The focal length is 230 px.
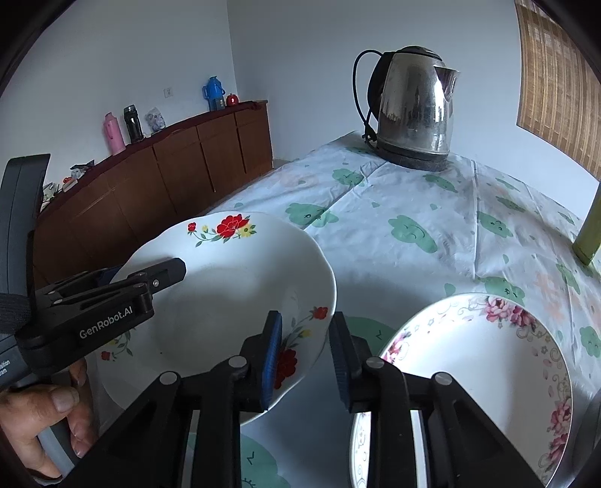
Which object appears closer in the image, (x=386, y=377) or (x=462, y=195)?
(x=386, y=377)

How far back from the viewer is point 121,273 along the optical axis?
14.9 cm

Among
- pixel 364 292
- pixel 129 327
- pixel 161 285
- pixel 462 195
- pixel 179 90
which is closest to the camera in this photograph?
pixel 129 327

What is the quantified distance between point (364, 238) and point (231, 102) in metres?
2.254

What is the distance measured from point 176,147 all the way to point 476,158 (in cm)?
219.1

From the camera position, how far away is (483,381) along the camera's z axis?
110mm

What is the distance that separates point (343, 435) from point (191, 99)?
2509mm

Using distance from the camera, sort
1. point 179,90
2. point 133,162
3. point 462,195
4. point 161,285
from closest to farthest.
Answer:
point 161,285
point 462,195
point 133,162
point 179,90

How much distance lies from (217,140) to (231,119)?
0.240m

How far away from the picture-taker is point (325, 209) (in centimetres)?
27.7

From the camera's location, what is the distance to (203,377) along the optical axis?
7.2 cm

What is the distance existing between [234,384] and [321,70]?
2067 millimetres

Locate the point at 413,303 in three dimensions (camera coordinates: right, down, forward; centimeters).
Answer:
(9.1, 3.7, 17.3)

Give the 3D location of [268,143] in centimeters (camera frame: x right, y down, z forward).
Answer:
(-35.8, -121.0, 219.0)

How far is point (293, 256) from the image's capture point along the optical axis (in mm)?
168

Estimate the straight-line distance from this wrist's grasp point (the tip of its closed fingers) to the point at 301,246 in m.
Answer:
0.059

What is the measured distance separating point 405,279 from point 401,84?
0.369 m

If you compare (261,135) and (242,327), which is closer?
(242,327)

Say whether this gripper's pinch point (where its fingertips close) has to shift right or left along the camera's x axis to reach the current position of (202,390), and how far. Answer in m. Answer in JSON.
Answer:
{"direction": "left", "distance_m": 0.036}

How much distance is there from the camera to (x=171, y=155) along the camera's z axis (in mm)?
1404

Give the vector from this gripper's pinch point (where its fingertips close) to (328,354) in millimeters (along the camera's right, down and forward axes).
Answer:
(16, 29, 19)

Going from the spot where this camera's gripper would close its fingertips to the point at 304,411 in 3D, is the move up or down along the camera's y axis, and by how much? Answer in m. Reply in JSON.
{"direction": "down", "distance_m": 0.058}

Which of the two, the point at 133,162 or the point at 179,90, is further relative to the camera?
the point at 179,90

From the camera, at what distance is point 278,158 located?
2.314 metres

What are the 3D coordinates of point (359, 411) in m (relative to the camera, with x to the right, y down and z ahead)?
(0.019, 0.052, 0.064)

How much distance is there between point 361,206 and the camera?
27.9 cm

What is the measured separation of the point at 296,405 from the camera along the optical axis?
0.124 meters
